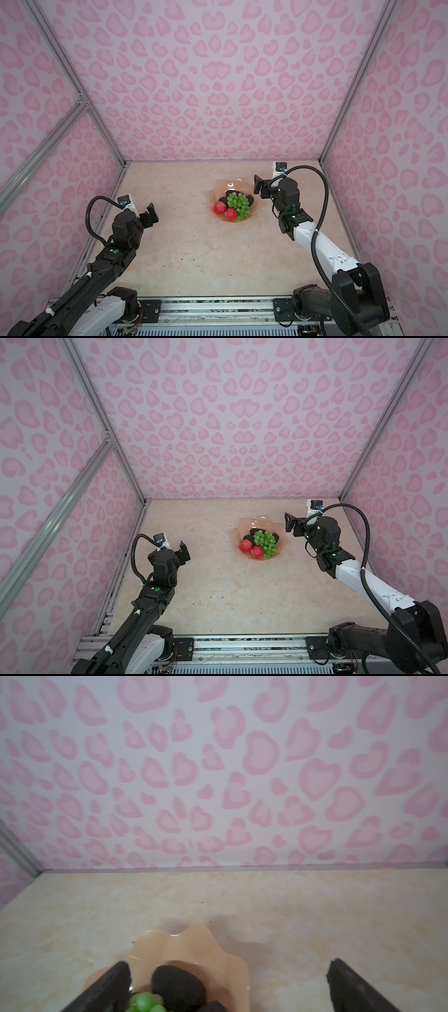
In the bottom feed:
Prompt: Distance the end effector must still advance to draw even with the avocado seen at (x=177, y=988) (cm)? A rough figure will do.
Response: 12 cm

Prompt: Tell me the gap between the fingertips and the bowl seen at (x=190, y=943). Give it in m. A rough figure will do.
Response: 0.26 m

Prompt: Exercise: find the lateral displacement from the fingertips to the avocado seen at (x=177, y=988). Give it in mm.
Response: 70 mm left

